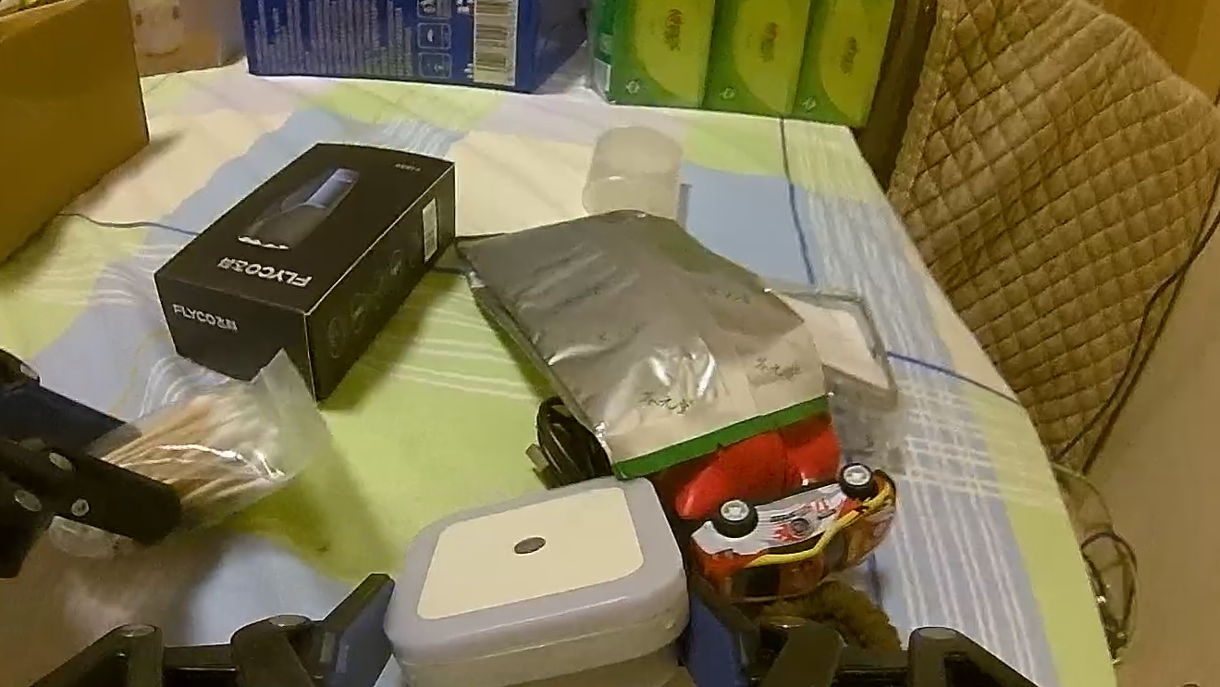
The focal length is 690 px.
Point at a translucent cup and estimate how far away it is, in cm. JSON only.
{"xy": [630, 164], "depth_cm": 38.2}
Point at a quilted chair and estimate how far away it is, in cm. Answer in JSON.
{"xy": [1046, 229], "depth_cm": 55.0}
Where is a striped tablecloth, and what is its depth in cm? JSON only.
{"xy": [399, 432], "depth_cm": 24.8}
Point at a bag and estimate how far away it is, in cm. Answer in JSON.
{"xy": [232, 432], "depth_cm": 19.3}
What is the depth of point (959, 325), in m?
0.324
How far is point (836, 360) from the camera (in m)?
0.243
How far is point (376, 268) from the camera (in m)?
0.269
